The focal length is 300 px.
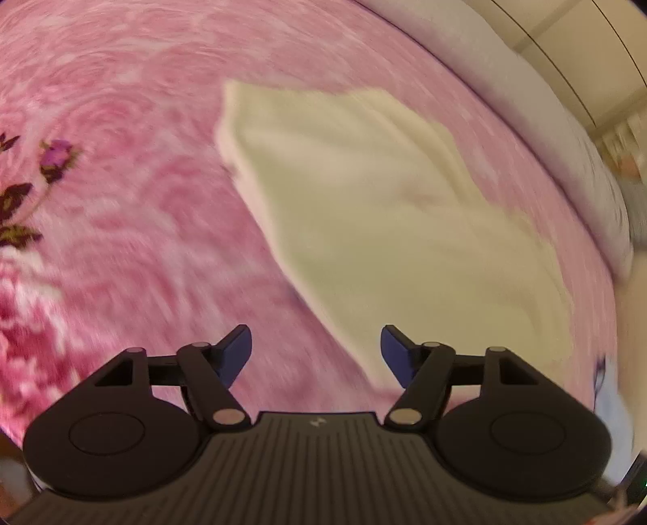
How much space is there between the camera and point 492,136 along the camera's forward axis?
1.790ft

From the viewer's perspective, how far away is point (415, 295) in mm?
266

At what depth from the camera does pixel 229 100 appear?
24.6 cm

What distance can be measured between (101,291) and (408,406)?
19.0 cm

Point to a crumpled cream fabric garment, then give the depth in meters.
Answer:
[384, 226], 0.278 meters

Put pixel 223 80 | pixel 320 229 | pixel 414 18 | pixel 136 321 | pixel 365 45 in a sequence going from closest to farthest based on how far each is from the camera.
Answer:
pixel 136 321 < pixel 320 229 < pixel 223 80 < pixel 365 45 < pixel 414 18

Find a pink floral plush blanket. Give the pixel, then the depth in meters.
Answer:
[121, 121], 0.204 meters

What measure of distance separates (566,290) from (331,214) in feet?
2.02

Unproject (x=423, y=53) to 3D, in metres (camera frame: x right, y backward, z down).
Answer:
(0.245, -0.552, -0.480)

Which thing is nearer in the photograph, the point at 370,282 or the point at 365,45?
the point at 370,282

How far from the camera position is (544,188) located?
0.62m

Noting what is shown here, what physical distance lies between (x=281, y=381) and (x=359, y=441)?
0.15 meters

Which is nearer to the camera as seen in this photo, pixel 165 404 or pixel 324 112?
pixel 165 404

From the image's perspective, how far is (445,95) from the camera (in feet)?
1.65

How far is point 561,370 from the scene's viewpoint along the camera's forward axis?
403 millimetres

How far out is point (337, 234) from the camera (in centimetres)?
24.9

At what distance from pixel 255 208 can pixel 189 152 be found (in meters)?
0.08

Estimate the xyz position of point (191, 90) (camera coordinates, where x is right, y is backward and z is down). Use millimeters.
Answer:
(-128, -251, -170)

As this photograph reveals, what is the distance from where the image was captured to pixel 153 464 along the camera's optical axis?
0.04 meters
